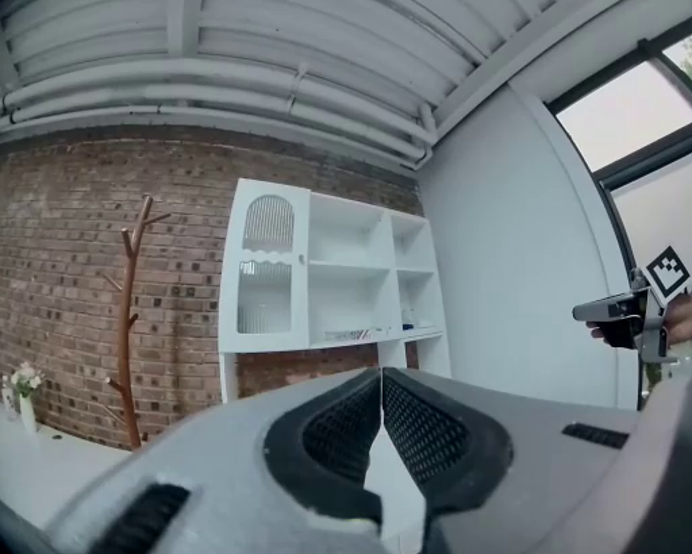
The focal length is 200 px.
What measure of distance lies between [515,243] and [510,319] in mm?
430

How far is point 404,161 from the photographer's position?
140.3 centimetres

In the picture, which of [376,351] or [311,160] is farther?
[311,160]

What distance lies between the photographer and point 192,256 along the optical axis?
0.89 metres

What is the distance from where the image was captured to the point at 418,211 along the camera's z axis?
1562 millimetres

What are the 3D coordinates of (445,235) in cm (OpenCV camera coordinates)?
(72.6, -30.5, 136.6)

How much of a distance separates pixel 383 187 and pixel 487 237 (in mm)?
853

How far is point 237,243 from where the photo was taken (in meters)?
0.69

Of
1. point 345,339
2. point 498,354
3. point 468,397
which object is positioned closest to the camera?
point 468,397

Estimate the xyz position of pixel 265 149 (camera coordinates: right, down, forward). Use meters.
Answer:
(-0.543, -0.813, 1.169)

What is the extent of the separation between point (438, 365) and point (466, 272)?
24.86 inches

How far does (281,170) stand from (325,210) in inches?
19.35

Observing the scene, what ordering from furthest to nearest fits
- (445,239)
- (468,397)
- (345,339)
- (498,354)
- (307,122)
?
(445,239), (307,122), (498,354), (345,339), (468,397)

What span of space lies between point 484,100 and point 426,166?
732 mm

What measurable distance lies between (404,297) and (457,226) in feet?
2.13

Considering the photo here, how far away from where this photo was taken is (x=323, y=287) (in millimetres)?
1028

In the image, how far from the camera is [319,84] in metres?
0.86

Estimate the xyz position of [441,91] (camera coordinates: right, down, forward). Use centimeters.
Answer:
(67.6, -143.5, 110.4)

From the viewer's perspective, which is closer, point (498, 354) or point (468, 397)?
point (468, 397)

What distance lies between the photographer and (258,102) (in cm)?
90.4

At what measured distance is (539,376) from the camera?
27.47 inches

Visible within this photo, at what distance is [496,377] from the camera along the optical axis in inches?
36.36

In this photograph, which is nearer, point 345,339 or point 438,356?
point 345,339
